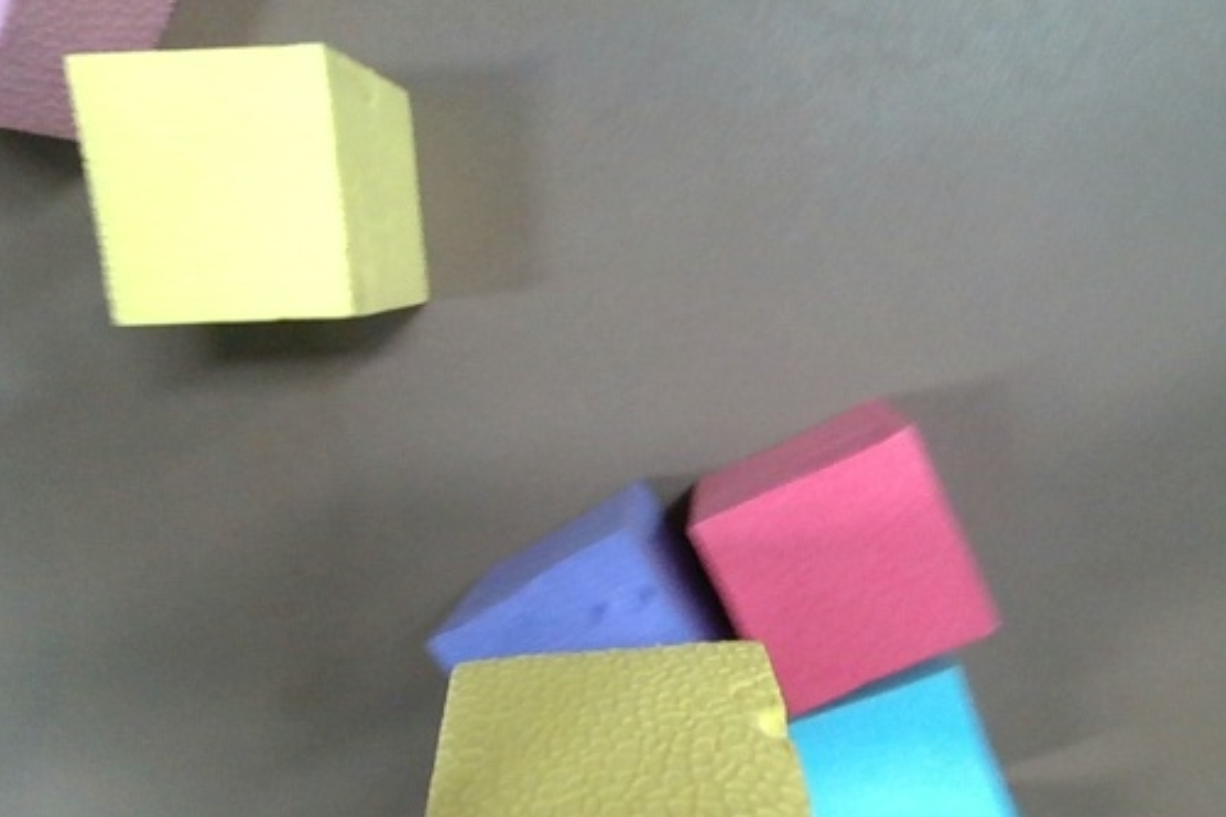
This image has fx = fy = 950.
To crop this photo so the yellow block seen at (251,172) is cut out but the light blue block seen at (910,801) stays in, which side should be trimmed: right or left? Left
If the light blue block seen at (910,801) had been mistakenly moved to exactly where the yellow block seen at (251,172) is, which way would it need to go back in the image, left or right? Right
